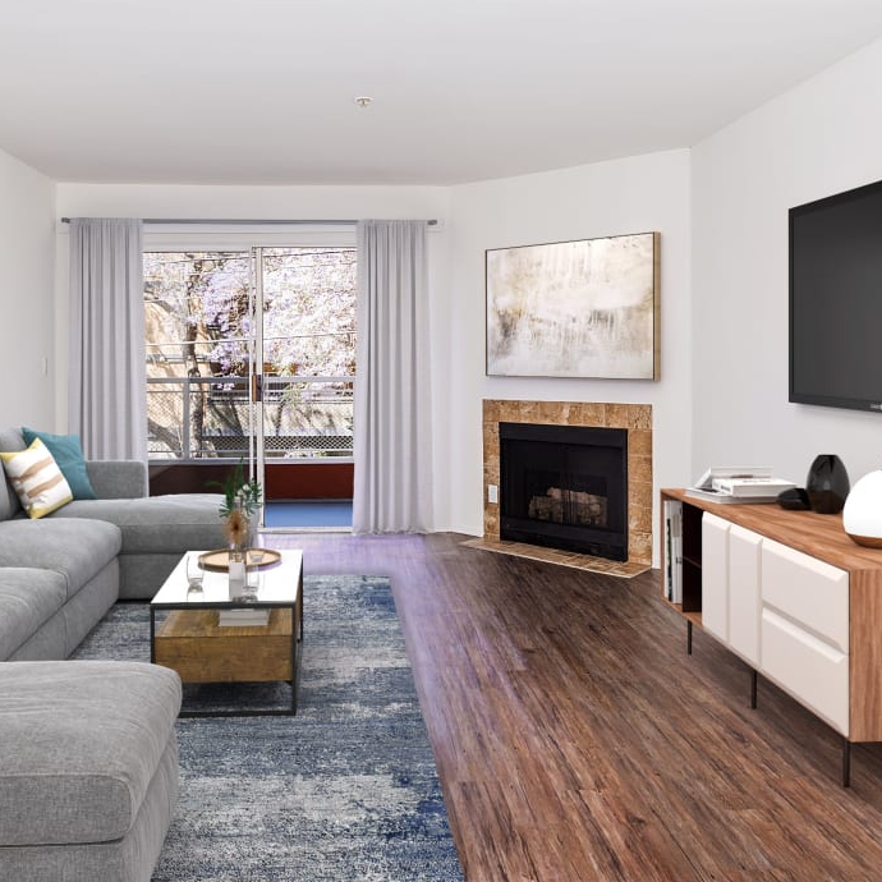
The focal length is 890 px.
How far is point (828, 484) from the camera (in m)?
3.330
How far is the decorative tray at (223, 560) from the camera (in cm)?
375.4
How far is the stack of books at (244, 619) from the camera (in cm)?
335.0
